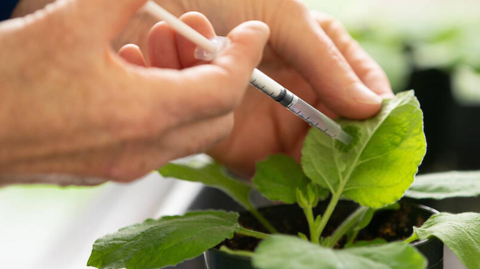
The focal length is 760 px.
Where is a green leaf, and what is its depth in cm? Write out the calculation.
Pixel: (370, 154)
Edge pixels: (313, 181), (422, 127)
Apparent size = √((422 − 313)² + (181 − 127)²) = 122 px
Real size ≈ 5.0 cm
Distance = focal length × real size ÷ apparent size = 760 × 5.0 ÷ 122 = 31.1 cm
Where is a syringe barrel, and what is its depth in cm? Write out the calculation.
Pixel: (298, 106)
Edge pixels: (252, 75), (350, 141)
Apparent size = √((350 − 252)² + (141 − 75)²) = 118 px
Real size ≈ 4.9 cm
Distance = focal length × real size ÷ apparent size = 760 × 4.9 ÷ 118 = 31.6 cm
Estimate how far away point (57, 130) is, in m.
0.241
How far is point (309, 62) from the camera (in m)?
0.350
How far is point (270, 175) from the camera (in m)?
0.340
